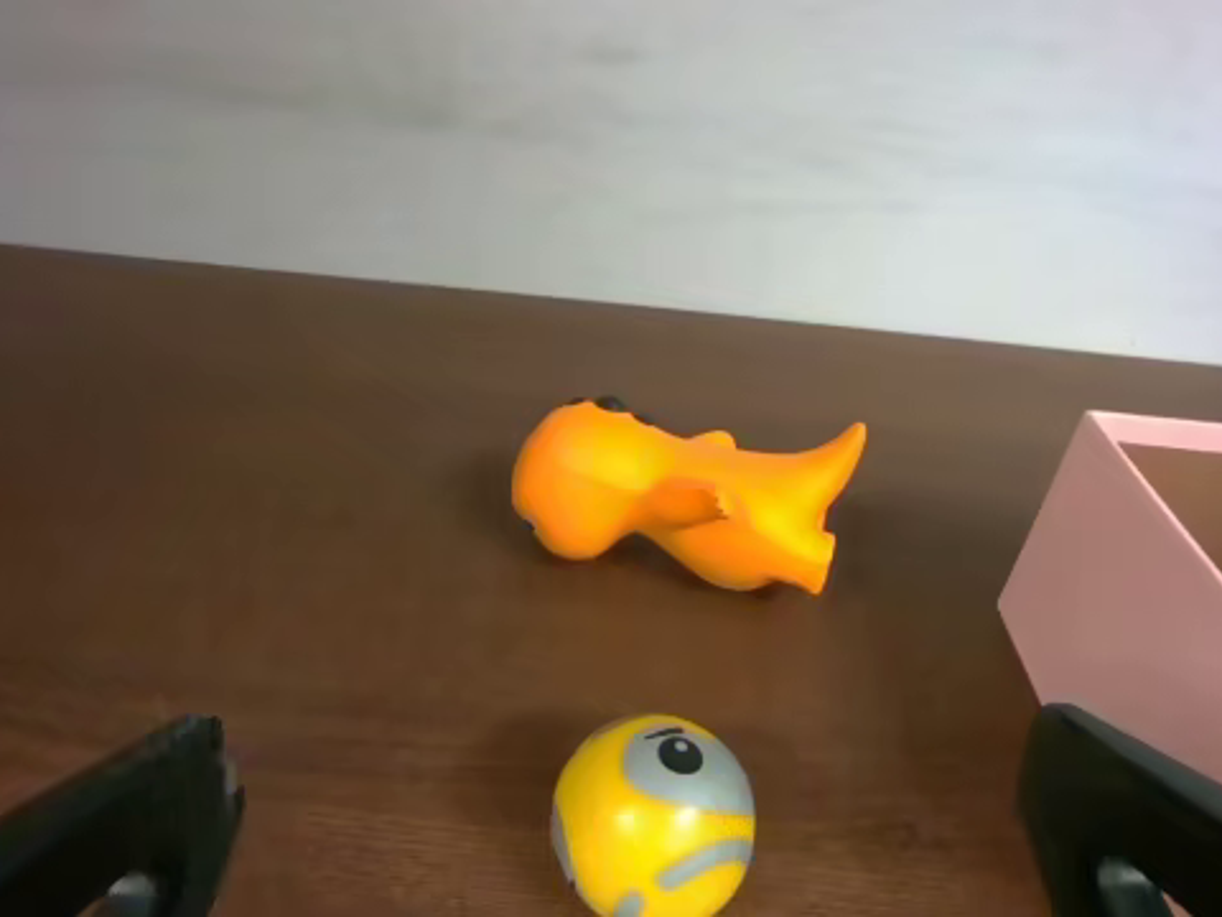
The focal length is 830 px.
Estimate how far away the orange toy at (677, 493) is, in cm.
33.8
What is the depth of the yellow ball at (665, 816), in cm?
22.9
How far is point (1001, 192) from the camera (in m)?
0.567
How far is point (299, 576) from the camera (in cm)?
34.5
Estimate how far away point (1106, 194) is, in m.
0.565
